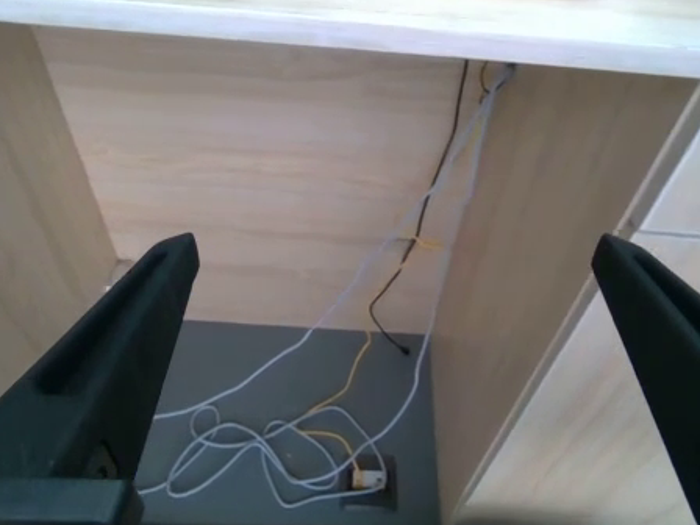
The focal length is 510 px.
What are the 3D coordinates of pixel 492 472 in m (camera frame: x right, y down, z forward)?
(0.222, 0.325, 0.813)

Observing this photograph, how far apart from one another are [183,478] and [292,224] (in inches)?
23.26

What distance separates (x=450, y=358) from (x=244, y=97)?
646mm

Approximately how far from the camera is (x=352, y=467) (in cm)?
114.9

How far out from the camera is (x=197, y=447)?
3.869 feet

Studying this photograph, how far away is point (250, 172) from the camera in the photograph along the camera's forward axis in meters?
1.060

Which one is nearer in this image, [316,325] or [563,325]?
[563,325]

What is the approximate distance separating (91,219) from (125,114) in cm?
25.1

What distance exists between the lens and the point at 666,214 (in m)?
0.420

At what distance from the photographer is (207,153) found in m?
1.036

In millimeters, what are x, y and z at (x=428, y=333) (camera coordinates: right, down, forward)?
(204, 181, 1346)

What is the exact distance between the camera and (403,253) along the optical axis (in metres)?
1.185

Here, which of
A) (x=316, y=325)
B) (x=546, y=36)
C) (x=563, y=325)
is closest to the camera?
(x=546, y=36)

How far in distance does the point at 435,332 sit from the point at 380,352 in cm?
14.9

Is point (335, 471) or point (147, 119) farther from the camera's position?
point (335, 471)

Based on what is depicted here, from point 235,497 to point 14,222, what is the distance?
67.7 centimetres

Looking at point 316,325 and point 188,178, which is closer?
point 188,178

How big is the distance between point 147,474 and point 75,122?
2.397 ft

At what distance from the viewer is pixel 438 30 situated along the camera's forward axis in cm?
32.7

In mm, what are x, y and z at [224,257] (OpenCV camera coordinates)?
(-286, -12, 1232)

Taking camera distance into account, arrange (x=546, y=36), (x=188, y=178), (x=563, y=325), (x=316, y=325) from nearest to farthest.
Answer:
(x=546, y=36), (x=563, y=325), (x=188, y=178), (x=316, y=325)

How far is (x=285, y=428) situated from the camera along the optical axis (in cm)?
120.7

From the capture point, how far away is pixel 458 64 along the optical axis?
2.870 ft
